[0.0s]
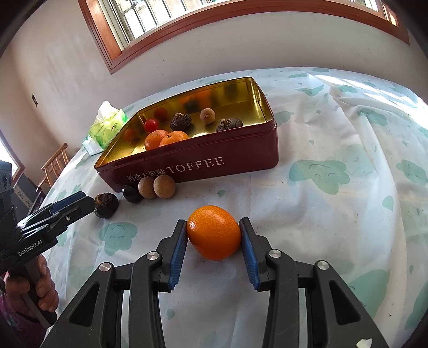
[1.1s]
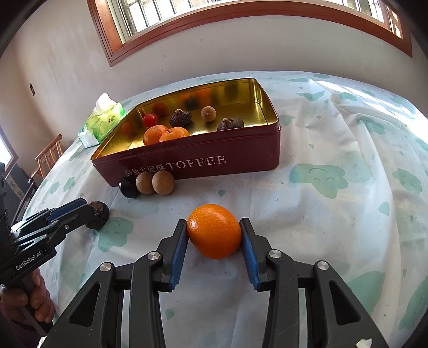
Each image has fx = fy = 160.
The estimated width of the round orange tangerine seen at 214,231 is 3.3 cm.
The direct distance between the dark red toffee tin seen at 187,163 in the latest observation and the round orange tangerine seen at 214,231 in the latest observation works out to 8.4 cm.
